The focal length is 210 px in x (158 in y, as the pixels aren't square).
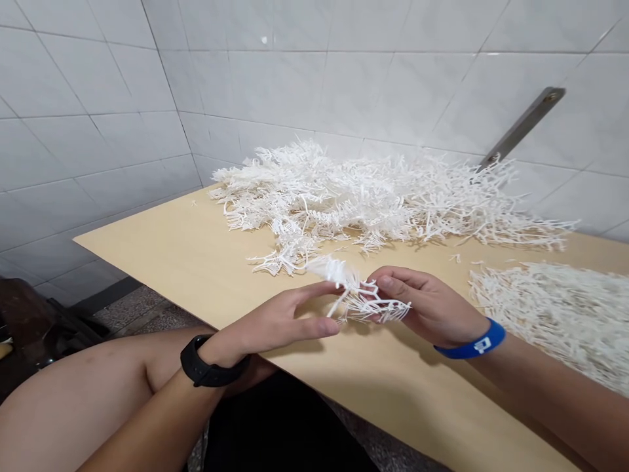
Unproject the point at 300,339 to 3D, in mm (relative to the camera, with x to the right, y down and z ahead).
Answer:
(-12, 114, 171)

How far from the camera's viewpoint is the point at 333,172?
1.227 feet

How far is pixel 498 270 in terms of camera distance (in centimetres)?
39.1

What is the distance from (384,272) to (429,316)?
0.06 meters

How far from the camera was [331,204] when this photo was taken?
0.43 metres

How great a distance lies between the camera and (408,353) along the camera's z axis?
25.2cm

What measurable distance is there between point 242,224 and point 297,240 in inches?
5.98

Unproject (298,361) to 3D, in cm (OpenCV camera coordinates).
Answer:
(-1.8, 18.7, 22.9)

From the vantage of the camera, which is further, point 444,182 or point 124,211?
point 124,211

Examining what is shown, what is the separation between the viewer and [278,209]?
0.38 m

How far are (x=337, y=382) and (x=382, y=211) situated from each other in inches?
12.07

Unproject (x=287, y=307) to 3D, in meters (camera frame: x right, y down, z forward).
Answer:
(-0.027, 0.096, 0.205)

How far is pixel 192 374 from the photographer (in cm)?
17.4

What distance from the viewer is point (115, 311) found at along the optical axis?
3.007 feet

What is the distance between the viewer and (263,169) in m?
0.46

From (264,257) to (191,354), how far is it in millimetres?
179

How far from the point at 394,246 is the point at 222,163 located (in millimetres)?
829

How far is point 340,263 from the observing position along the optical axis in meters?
0.36

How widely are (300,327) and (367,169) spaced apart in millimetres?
460
